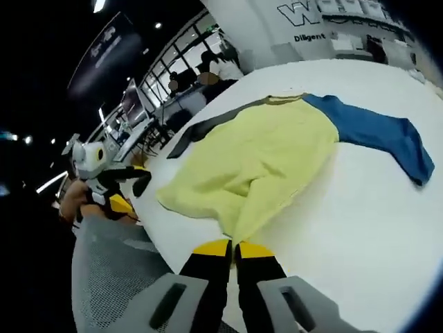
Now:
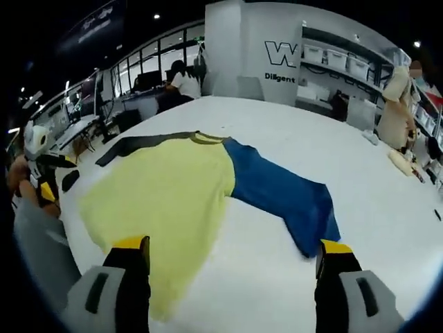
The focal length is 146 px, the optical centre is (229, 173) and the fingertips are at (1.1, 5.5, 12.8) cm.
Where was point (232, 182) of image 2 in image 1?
[333, 128]
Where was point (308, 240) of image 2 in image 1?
[414, 169]
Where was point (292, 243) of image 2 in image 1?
[403, 172]
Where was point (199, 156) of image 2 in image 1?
[284, 114]
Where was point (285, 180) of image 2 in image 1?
[374, 120]
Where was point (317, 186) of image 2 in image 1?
[401, 120]
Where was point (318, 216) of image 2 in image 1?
[415, 146]
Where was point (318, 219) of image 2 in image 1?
[415, 148]
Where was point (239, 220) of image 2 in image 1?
[357, 161]
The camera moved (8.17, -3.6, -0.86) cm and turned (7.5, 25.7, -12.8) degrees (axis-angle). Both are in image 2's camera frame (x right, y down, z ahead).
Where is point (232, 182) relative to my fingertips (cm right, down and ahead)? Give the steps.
Same point in image 1: (333, 128)
Lens distortion: too large to triangulate
Depth by eye ≈ 28.2 cm
Right of the camera ≈ 0.4 cm
Down from the camera ≈ 1.6 cm
Offset = (right, down, depth) - fingertips = (0.4, 1.6, 28.2) - (1.1, 5.5, 12.8) = (-0.7, -3.9, 15.4) cm
Between the fingers? no
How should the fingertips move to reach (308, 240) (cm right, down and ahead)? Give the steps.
Same point in image 1: (414, 169)
Lens distortion: too large to triangulate
Depth by eye ≈ 18.5 cm
Right of the camera ≈ 12.0 cm
Down from the camera ≈ 10.3 cm
Offset = (right, down, depth) - fingertips = (12.0, 10.3, 18.5) - (1.1, 5.5, 12.8) = (10.9, 4.8, 5.7) cm
Between the fingers? no
